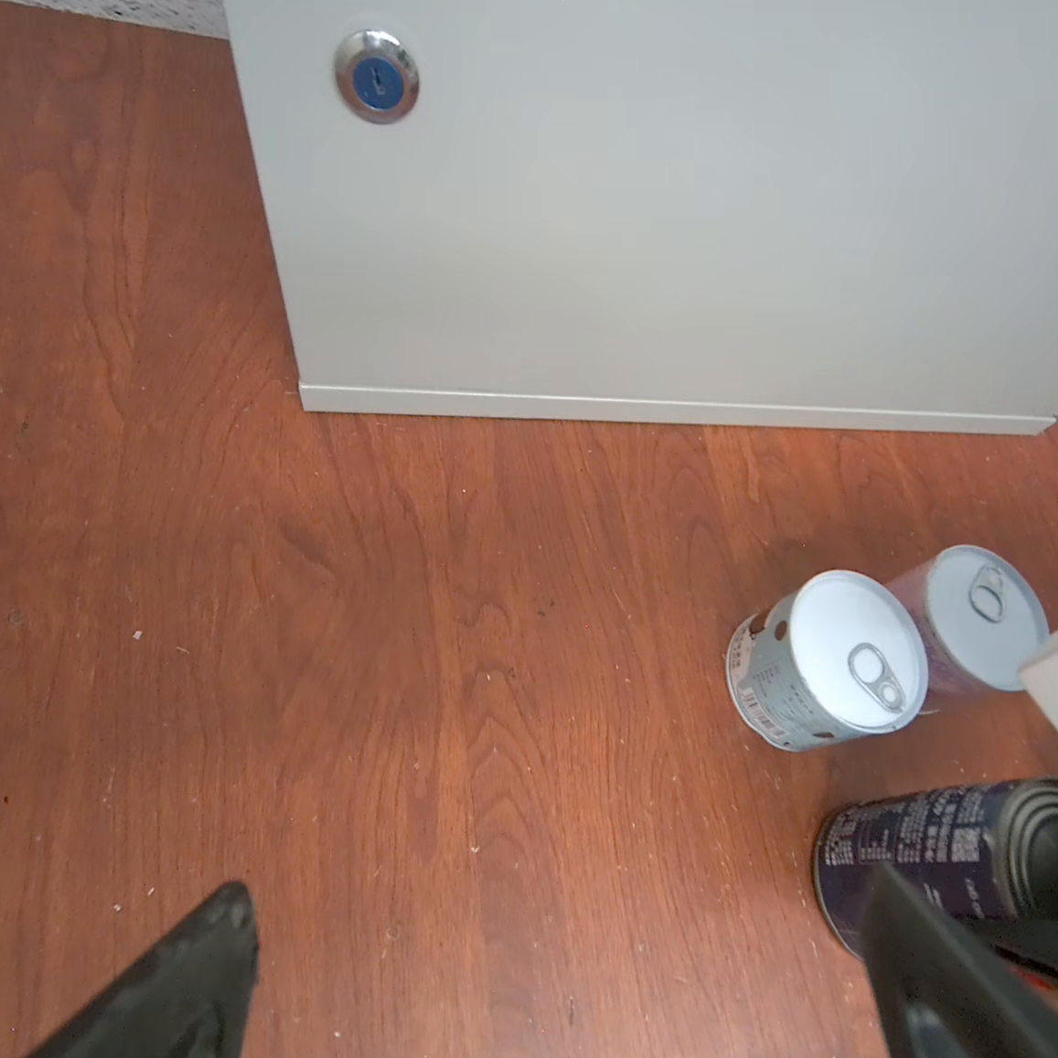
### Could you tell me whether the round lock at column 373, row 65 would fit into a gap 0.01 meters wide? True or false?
False

